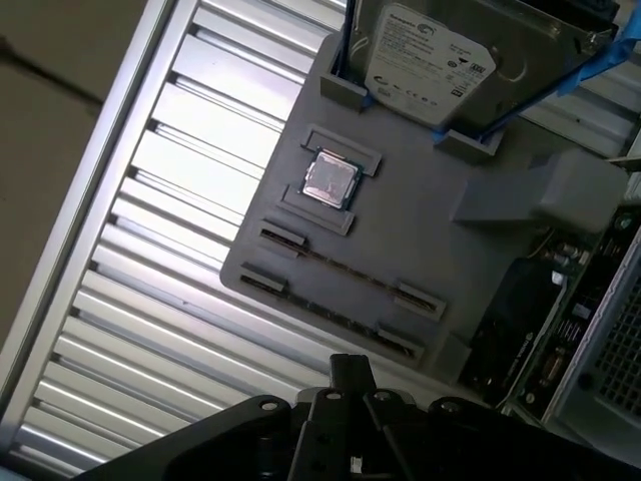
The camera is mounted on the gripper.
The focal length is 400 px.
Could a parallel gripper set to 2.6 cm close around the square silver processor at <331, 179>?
no
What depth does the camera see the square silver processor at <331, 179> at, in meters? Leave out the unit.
0.284
